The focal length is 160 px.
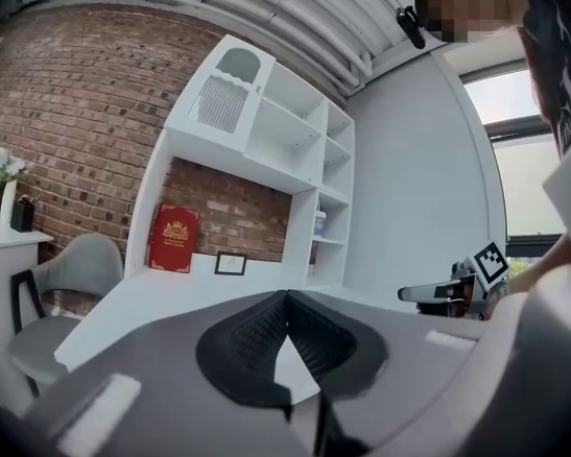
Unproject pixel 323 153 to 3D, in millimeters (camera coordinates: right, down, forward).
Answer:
(205, -405, 784)

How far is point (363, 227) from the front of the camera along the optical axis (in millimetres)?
1174

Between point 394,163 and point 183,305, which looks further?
point 394,163

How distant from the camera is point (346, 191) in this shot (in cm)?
95.1

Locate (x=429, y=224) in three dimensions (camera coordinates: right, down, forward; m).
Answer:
(0.900, -0.004, 0.780)

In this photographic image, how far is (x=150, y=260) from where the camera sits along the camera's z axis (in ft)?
1.74

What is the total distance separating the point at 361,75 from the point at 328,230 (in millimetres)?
1504

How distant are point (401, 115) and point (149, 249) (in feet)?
6.28

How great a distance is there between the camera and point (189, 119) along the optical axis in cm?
42.3

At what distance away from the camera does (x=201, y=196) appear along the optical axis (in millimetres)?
756

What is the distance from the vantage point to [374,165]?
1.15 meters

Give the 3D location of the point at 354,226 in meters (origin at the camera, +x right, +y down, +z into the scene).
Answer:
(0.572, -0.007, 1.246)

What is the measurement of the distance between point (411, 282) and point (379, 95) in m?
1.71

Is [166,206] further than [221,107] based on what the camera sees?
Yes

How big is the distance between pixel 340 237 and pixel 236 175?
28.29 inches

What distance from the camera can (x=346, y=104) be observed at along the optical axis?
4.764 ft

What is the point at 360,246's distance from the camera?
1170 millimetres

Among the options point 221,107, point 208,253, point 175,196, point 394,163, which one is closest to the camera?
point 221,107

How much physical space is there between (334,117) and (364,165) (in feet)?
1.69

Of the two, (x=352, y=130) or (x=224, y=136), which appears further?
(x=352, y=130)

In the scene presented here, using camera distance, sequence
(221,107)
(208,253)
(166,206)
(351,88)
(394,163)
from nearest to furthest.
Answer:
(221,107) < (166,206) < (208,253) < (394,163) < (351,88)

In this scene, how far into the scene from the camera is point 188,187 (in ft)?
2.34

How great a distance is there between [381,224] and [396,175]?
390mm
